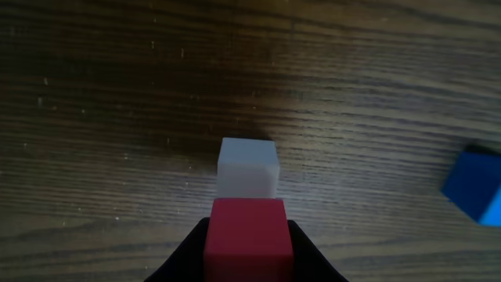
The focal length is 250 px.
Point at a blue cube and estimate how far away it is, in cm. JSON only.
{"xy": [475, 186], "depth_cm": 11.9}
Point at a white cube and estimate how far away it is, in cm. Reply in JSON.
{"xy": [246, 166], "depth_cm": 10.7}
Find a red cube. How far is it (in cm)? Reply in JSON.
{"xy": [248, 227], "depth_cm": 8.0}
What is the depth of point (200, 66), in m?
0.113
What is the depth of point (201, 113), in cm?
12.2
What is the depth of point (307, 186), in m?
0.138
